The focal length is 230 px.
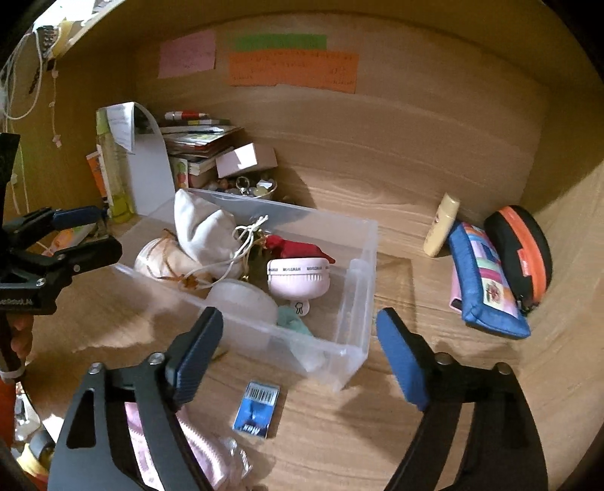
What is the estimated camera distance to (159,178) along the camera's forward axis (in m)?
0.305

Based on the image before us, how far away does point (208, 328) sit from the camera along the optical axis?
9.0 cm

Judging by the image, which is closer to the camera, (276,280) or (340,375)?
(340,375)

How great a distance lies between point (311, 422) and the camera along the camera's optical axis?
0.152 meters

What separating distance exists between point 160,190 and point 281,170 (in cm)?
20.3

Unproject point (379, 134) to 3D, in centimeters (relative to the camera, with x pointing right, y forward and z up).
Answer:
(11.7, 29.1, 16.8)

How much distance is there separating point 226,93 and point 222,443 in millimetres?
455

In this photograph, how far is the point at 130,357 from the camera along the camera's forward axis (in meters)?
0.172

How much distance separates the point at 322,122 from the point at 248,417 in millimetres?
365

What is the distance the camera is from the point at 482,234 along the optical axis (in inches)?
10.47

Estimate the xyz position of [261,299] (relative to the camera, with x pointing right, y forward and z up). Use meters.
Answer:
(-0.027, 0.170, -0.036)

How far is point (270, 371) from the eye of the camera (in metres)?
0.186

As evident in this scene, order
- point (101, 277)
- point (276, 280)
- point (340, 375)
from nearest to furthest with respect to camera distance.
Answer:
point (340, 375) → point (276, 280) → point (101, 277)

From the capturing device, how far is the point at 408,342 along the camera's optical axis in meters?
0.080

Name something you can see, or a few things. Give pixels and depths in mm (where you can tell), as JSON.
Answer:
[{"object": "cream tube", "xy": [442, 225], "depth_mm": 290}, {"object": "clear plastic bin", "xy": [359, 302]}, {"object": "black-and-orange zip case", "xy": [525, 253]}, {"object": "blue pencil case", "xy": [487, 283], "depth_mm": 197}, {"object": "white drawstring pouch", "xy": [206, 230], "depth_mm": 199}, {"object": "small blue box", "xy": [258, 410], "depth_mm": 151}]

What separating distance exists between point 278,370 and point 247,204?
0.189m

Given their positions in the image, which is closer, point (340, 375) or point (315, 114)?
point (340, 375)

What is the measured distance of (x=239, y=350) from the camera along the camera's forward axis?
0.191 metres
